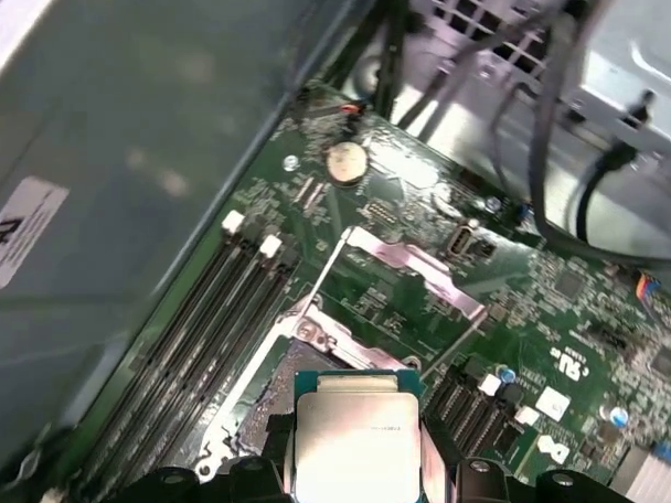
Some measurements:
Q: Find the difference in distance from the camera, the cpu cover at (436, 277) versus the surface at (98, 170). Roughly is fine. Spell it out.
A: nine centimetres
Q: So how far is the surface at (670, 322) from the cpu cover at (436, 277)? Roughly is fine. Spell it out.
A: eleven centimetres
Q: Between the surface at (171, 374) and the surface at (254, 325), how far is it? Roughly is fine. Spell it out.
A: five centimetres
